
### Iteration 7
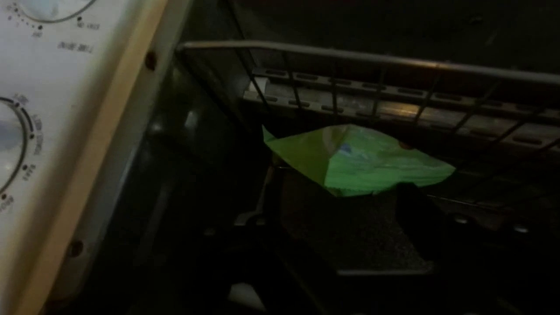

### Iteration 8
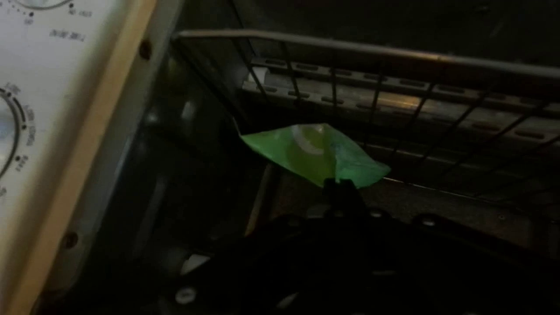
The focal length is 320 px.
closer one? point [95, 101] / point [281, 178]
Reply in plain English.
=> The closer one is point [95, 101].
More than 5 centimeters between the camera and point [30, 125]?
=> yes
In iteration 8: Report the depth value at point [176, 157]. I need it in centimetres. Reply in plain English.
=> I'd estimate 15.7 centimeters.
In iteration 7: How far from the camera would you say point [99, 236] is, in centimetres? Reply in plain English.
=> Close to 11.7 centimeters.
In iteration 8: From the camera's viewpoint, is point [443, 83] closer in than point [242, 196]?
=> yes
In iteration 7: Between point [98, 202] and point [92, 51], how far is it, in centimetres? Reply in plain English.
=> Around 5.5 centimeters.
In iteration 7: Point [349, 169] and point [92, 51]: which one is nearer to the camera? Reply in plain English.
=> Point [92, 51], I think.
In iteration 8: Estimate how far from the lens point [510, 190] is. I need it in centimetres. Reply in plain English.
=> The camera is 25.4 centimeters from point [510, 190].
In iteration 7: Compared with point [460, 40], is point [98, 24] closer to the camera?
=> yes
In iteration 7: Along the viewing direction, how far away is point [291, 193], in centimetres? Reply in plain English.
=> About 32.7 centimeters from the camera.
